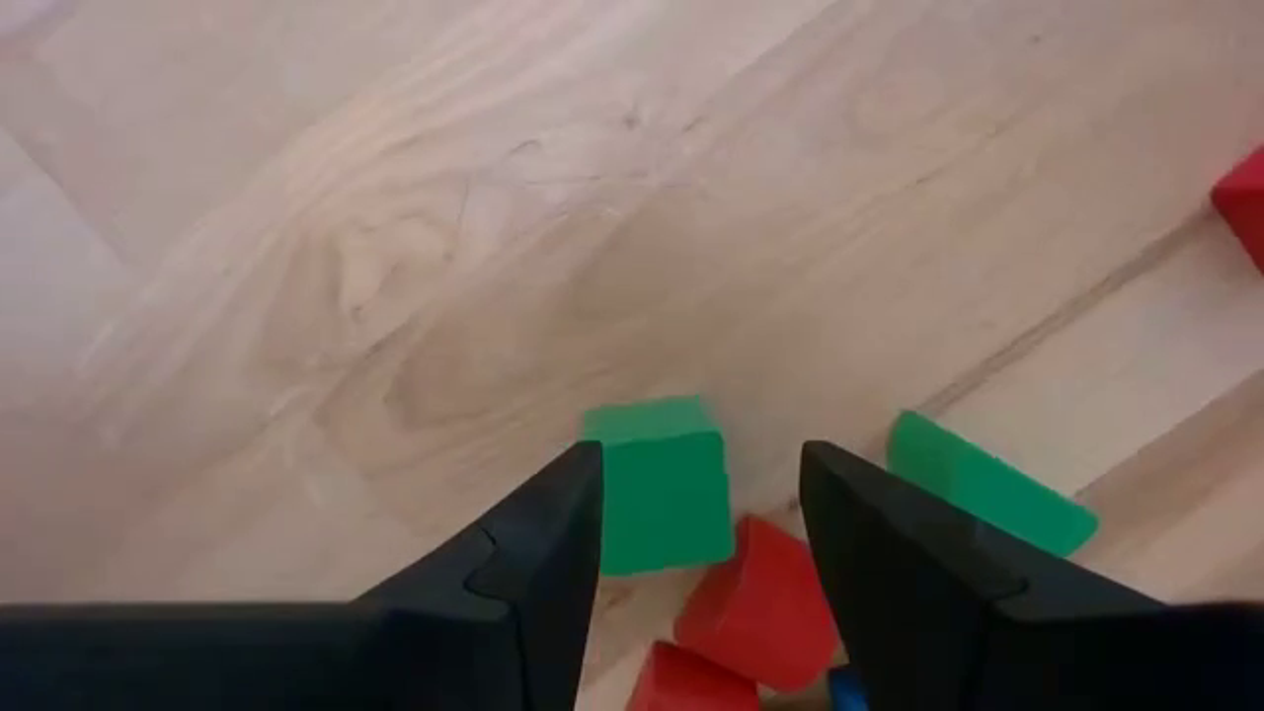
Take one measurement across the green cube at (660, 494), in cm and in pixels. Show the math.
Actual size ≈ 3.7 cm
Edge pixels: (648, 402), (670, 565)
Size in the image = √((670 - 648)² + (565 - 402)²) = 164 px
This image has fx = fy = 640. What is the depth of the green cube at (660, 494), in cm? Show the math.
Distance from the camera = focal length × actual size / size in the image = 640 × 3.7 / 164 = 14.4 cm
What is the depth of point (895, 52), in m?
0.148
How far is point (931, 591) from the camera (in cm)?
6.4
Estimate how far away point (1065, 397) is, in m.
0.170
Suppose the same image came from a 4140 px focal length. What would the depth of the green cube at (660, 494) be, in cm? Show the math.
Distance from the camera = focal length × actual size / size in the image = 4140 × 3.7 / 164 = 93.4 cm
